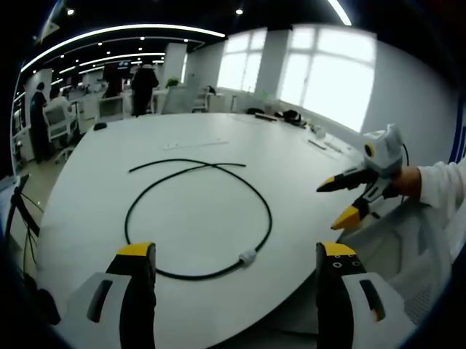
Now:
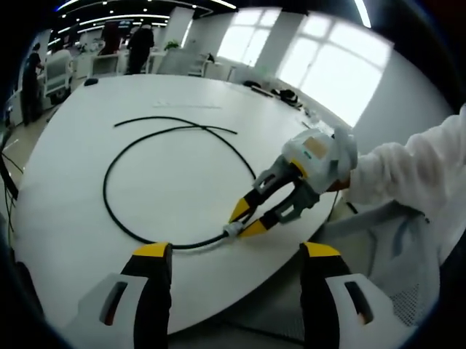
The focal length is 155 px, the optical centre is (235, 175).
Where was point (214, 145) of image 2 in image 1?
[225, 181]
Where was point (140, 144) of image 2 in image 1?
[156, 188]
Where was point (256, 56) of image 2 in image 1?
[254, 81]
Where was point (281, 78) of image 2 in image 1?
[281, 98]
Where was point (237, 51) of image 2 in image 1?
[235, 79]
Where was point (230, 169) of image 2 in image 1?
[243, 202]
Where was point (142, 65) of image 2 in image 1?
[147, 105]
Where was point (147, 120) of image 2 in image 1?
[159, 164]
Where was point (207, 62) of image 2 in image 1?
[208, 94]
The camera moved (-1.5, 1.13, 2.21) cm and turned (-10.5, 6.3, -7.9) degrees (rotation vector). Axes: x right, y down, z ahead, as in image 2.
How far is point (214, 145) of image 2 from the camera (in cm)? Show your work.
Match in image 1: (225, 181)
Lens distortion: small
Corrected for the turn = (225, 181) rotated by (10.5, -6.3, 7.9) degrees = (209, 150)
Shift in x = 209 − 214 = -5 px, too small to triangulate
Depth by eye ≈ 40.2 cm
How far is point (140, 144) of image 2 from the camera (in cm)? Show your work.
Match in image 1: (156, 188)
Lens distortion: too large to triangulate
Depth by eye ≈ 30.5 cm
